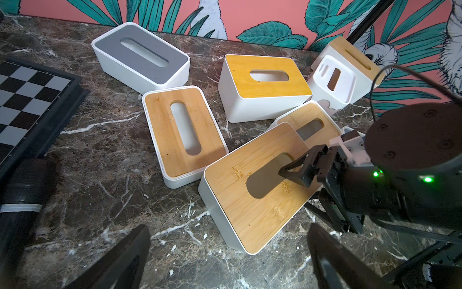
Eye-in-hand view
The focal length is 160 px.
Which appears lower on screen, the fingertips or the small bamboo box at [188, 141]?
the fingertips
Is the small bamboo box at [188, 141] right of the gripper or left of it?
left
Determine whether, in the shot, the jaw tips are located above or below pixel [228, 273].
above
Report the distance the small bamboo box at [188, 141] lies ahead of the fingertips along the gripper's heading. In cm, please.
21.5 cm
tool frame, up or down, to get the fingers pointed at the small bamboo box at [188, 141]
down
